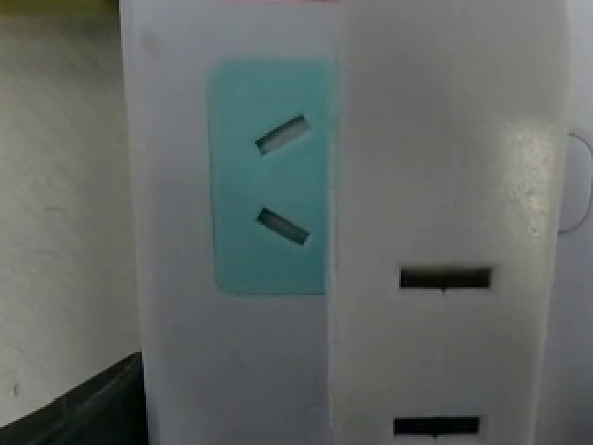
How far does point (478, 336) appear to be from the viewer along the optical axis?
96 millimetres

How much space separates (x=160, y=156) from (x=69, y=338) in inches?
2.24

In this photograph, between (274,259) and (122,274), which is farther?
(122,274)

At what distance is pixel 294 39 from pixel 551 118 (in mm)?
36

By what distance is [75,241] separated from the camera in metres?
0.148

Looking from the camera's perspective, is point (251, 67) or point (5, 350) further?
point (5, 350)

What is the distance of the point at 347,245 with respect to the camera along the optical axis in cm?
9.3

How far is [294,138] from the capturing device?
11.0cm

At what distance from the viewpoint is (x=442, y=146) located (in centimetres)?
9.1

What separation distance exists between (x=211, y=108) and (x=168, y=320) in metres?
0.031

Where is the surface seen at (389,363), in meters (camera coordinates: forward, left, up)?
(0.096, -0.011, -0.017)

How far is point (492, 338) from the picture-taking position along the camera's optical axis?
9.6 centimetres

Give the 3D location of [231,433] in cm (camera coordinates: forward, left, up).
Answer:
(11.9, 0.9, -3.1)

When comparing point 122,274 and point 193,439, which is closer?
point 193,439

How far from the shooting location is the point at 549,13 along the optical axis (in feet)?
0.299

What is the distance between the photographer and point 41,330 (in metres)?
0.152

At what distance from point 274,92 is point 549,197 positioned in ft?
0.128

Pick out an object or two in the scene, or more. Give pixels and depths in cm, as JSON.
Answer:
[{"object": "grey plug", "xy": [440, 144], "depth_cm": 9.1}]
